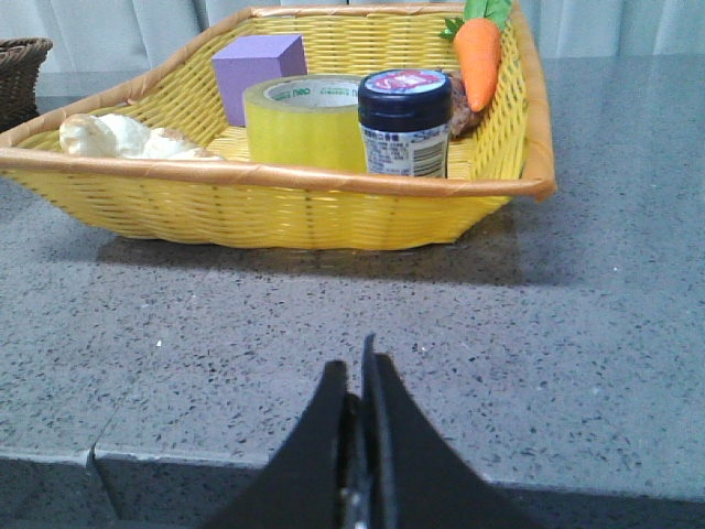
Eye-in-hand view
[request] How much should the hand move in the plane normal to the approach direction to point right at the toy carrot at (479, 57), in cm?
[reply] The in-plane displacement from the gripper axis to the toy carrot at (479, 57) amounts to 9.7 cm to the right and 6.3 cm up.
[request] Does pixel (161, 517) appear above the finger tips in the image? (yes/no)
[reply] No.
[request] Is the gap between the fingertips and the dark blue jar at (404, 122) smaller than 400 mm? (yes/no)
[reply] yes
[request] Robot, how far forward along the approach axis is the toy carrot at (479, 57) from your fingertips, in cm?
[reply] Around 35.8 cm to go.
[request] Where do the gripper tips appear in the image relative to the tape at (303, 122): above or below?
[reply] In the image, the gripper tips are below the tape at (303, 122).
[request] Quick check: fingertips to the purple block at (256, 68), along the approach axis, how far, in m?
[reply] Something like 0.367 m.
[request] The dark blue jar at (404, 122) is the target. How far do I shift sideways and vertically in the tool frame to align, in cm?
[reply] It's 2.3 cm to the right and 3.7 cm up in the gripper's frame.
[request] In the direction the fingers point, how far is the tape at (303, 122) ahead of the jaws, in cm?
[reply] 23.7 cm in the pointing direction.
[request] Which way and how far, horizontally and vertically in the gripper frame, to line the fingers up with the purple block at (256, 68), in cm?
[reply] To center the purple block at (256, 68) on the tool axis, the gripper moves 8.1 cm to the left and 5.5 cm up.
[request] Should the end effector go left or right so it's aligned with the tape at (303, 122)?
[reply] Looks like left.
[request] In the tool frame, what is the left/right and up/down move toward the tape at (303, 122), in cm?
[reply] The in-plane displacement from the gripper axis to the tape at (303, 122) amounts to 3.2 cm to the left and 2.9 cm up.
